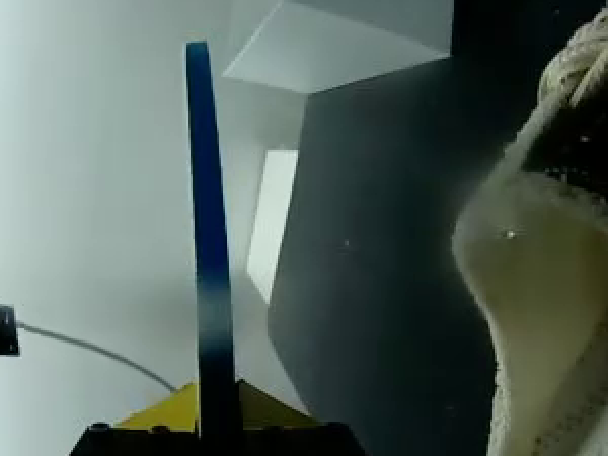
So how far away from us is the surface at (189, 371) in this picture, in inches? 62.8 in.
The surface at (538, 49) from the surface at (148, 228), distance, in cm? 142.3 cm.
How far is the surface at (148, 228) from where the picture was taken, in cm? 145.5 cm.
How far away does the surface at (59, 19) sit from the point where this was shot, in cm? 120.9 cm.
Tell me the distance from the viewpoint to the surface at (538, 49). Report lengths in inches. 8.7 in.
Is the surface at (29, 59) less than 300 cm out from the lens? Yes.
